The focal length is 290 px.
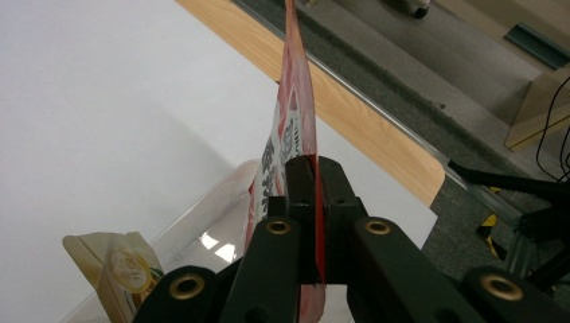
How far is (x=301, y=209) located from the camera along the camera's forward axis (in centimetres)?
7.9

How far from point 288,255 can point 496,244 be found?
4.364 feet

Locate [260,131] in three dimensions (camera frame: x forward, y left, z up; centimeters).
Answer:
(35.2, 2.9, 3.6)

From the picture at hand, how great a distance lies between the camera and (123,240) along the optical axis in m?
0.144

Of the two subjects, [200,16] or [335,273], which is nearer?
[335,273]

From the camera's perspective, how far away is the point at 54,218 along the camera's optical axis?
0.869ft

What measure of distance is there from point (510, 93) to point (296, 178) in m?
1.804

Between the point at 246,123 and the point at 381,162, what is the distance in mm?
185

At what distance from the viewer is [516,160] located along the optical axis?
1265 mm

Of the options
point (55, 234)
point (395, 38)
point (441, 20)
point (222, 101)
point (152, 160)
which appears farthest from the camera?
point (441, 20)

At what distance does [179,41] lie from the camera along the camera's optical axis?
38.9 cm

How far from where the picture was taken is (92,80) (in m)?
0.336

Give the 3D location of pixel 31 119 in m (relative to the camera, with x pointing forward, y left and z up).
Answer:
(0.302, 0.263, 0.044)

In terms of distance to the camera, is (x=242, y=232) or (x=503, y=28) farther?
(x=503, y=28)

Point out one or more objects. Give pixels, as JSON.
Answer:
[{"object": "thin red packet", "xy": [296, 121]}]

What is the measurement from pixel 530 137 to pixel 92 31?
4.889 feet

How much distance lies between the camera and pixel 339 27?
142.2 centimetres

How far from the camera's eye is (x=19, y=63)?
32.7 cm
